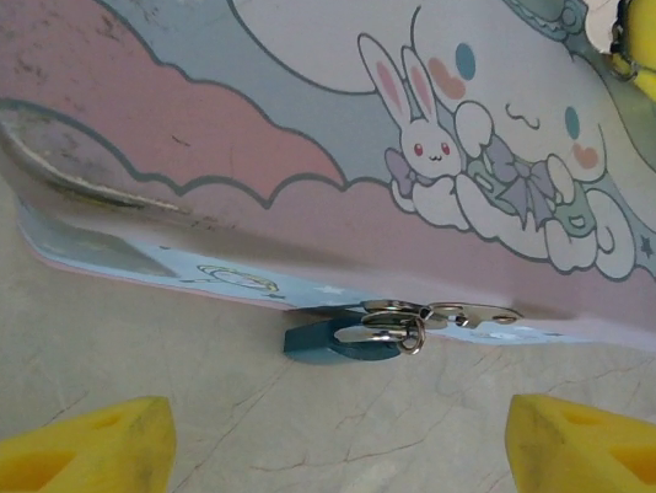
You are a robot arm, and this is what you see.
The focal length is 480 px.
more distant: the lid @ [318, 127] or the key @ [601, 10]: the key
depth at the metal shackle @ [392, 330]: 112 mm
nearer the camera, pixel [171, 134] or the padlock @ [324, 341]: pixel [171, 134]
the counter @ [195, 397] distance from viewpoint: 128 mm
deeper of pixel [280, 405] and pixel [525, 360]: pixel [525, 360]
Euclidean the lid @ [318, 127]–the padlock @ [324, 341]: 67 mm
